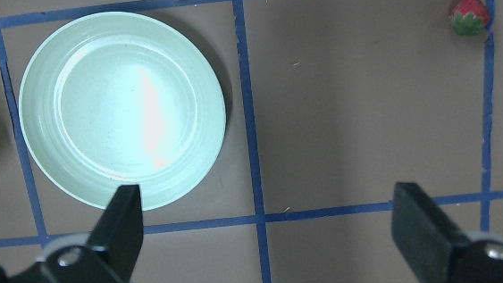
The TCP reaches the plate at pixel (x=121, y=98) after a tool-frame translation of 13.3 centimeters to the left, 2.3 centimeters down and 25.6 centimeters forward.
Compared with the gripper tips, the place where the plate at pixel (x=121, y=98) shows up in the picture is higher.
